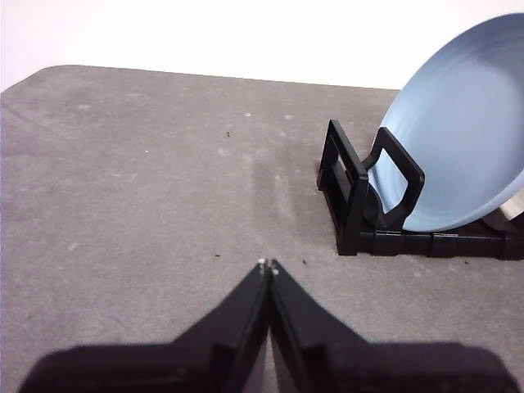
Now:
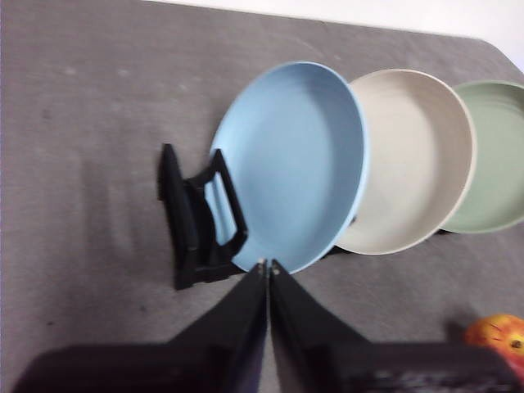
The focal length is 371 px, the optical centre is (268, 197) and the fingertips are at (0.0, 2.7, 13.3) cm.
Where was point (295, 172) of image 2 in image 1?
[475, 133]
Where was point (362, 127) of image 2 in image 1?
out of view
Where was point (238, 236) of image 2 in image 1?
[411, 189]
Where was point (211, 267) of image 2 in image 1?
[378, 233]
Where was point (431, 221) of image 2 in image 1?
out of view
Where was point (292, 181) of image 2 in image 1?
[472, 143]
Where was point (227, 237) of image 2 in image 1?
[395, 203]
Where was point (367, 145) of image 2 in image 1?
out of view
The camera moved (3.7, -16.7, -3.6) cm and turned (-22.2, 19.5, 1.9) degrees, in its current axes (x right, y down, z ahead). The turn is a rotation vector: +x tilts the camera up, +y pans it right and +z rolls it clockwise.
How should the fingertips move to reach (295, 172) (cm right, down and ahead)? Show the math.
In image 1: (475, 133)
Lens distortion: small
Without the rotation = (475, 133) rotated by (22.2, -19.5, -1.9) degrees = (343, -21)
Shift in y = -21 - 172 = -193 px
Pixels from centre = -21 - 197 = -218 px
Depth = (focal length * move down - pixels from centre * move ahead) / shift = (371 * (-16.7) - (-218) * (-3.6)) / (-193) = (-6195.7 - 784.8) / (-193) = -6980.5 / (-193) = 36.2 cm
Right of the camera = (x - centre x) * depth / focal length = (295 - 268) * 36.2 / 371 = 2.6 cm
Down from the camera = (y - centre y) * depth / focal length = (172 - 197) * 36.2 / 371 = -2.4 cm
Offset = (right, down, depth) - fingertips = (2.6, -2.4, 36.2) - (0.0, 2.7, 13.3) = (2.6, -5.1, 22.9) cm
Between the fingers? no
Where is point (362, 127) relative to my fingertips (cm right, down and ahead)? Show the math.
In image 1: out of view, so can't triangulate
Depth by eye ~ 30.6 cm
Right of the camera = (x - centre x) * depth / focal length = (362 - 268) * 30.6 / 371 = 7.8 cm
Down from the camera = (y - centre y) * depth / focal length = (127 - 197) * 30.6 / 371 = -5.8 cm
Offset = (right, down, depth) - fingertips = (7.8, -5.8, 30.6) - (0.0, 2.7, 13.3) = (7.8, -8.5, 17.3) cm
Between the fingers? no
